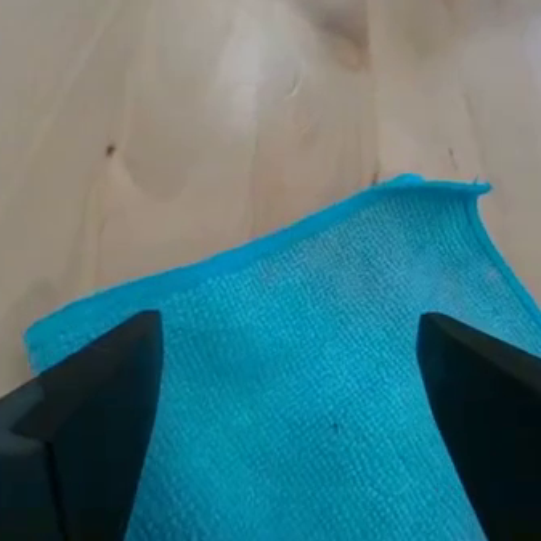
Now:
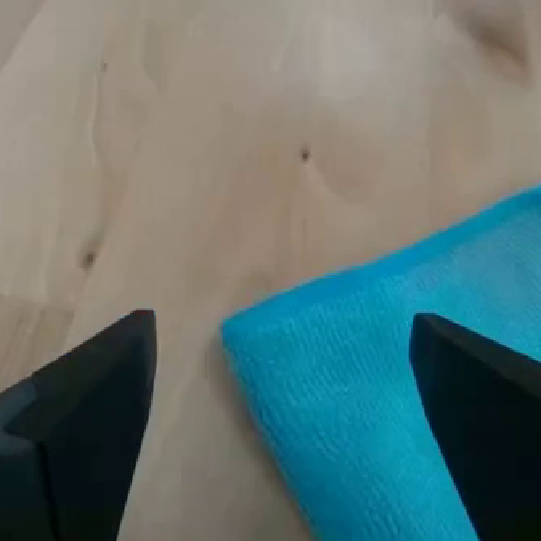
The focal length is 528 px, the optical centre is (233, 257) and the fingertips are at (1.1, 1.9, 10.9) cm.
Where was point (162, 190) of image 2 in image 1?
out of view
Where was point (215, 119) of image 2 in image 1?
[6, 114]
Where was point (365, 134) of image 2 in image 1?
[183, 126]
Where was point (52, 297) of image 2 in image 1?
out of view
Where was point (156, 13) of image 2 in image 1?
out of view
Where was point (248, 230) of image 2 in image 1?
[33, 237]
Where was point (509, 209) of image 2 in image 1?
[356, 204]
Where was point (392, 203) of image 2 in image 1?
[208, 199]
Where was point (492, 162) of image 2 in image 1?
[323, 153]
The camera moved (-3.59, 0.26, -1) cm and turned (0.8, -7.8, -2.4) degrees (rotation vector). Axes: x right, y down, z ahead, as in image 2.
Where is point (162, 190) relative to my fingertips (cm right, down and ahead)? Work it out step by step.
Match in image 1: out of view, so can't triangulate
Depth ≈ 14.7 cm
Right of the camera = (x − centre x) × depth / focal length = (162 − 233) × 14.7 / 528 = -2.0 cm
Down from the camera = (y − centre y) × depth / focal length = (190 − 257) × 14.7 / 528 = -1.9 cm
From the fingertips = (right, down, depth) − fingertips = (-2.0, -1.9, 14.7) − (1.1, 1.9, 10.9) = (-3.1, -3.8, 3.8) cm
Between the fingers? no
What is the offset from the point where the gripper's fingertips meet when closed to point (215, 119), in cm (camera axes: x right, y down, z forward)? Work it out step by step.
Match in image 1: (6, 114)
Lens distortion: small
Corrected for the turn = (6, 114) rotated by (-0.8, 7.8, 2.4) degrees = (93, 121)
Disparity in x = 93 − 215 = -122 px
Pixels from centre = 93 − 233 = -140 px
Depth = (focal length × move right − pixels from centre × move ahead) / disparity = (528 × (-3.59) − (-140) × (-1)) / (-122) = (-1895.52 − 140) / (-122) = -2035.52 / (-122) = 16.7 cm
Right of the camera = (x − centre x) × depth / focal length = (215 − 233) × 16.7 / 528 = -0.6 cm
Down from the camera = (y − centre y) × depth / focal length = (119 − 257) × 16.7 / 528 = -4.4 cm
From the fingertips = (right, down, depth) − fingertips = (-0.6, -4.4, 16.7) − (1.1, 1.9, 10.9) = (-1.7, -6.3, 5.8) cm
Between the fingers? no
